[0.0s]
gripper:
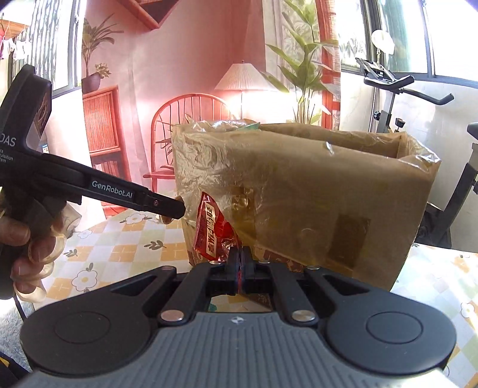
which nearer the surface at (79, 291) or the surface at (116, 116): The surface at (79, 291).
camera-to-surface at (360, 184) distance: 14.9 centimetres.
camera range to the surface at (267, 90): 89.4 centimetres.
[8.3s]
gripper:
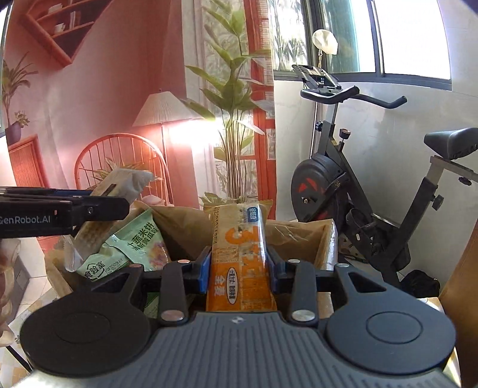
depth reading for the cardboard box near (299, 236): 23.5 centimetres.
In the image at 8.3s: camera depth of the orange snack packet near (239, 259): 11.6 centimetres.
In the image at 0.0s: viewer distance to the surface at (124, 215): 54.4 centimetres.
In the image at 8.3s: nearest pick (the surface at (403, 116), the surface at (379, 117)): The surface at (403, 116).
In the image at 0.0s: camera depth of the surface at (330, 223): 17.7 centimetres.
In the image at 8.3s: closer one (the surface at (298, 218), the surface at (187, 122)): The surface at (187, 122).
